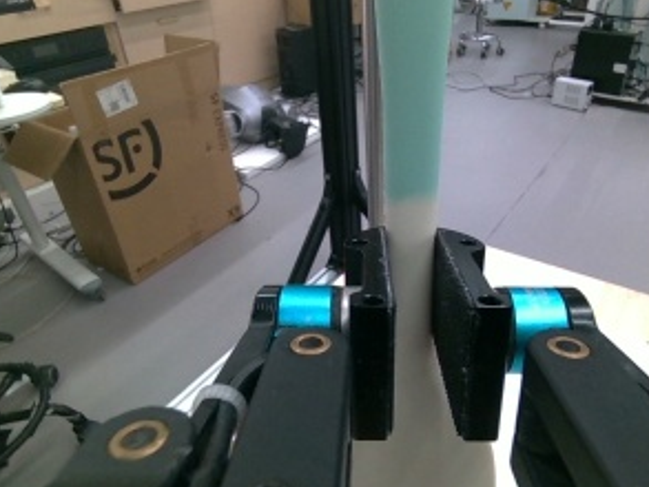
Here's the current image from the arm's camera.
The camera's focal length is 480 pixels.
Query: Which is closer to the camera if you compare the utensil at 408,105 and the point at 136,474?
Result: point at 136,474
Query: does the point at 269,27 sit further than 200 cm away from the lens
Result: yes
Query: What is the depth value of the point at 510,49, in centimeters? Leave out the unit.
Result: 403.1
Query: what is distance of the point at 89,406 to the camera
Answer in centimeters. Leave out the unit.
Result: 126.4
Query: the depth at the point at 286,483, in centimeters? Leave out the unit.
Result: 4.6
